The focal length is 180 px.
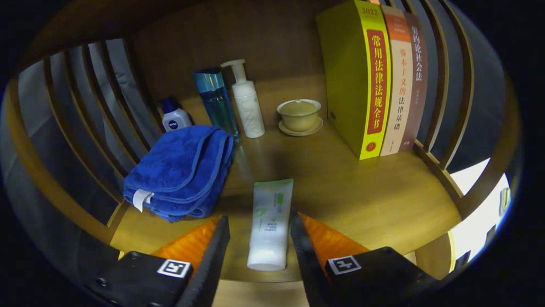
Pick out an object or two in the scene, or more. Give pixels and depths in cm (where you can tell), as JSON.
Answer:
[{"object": "tall blue bottle", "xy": [216, 99], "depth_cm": 30.3}, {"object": "small blue-capped bottle", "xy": [175, 117], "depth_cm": 33.5}, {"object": "white pump bottle", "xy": [246, 99], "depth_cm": 31.3}, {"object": "saucer", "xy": [309, 131], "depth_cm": 31.3}, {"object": "folded blue towel", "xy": [183, 171]}, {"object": "wooden countertop", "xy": [359, 190], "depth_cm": 20.0}]

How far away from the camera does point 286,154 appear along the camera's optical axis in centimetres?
29.0

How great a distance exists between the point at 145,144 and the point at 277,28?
394 millimetres

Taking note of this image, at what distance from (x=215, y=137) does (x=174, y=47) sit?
248mm

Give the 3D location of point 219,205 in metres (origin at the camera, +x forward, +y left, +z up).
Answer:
(0.221, 0.070, -0.081)

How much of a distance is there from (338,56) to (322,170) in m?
0.20

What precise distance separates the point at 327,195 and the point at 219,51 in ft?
1.11

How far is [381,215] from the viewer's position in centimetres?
16.2

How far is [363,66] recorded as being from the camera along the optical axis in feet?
0.53

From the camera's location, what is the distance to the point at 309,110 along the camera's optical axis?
0.987ft

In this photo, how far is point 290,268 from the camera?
0.14m

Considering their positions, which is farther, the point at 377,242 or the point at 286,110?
the point at 286,110

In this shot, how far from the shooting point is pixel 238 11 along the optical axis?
0.22 meters

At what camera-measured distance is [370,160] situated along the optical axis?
23.9cm

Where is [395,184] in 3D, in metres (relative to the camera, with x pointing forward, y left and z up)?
(0.189, -0.164, -0.050)

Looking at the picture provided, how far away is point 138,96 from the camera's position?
30.3cm

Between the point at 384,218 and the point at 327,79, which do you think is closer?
the point at 384,218
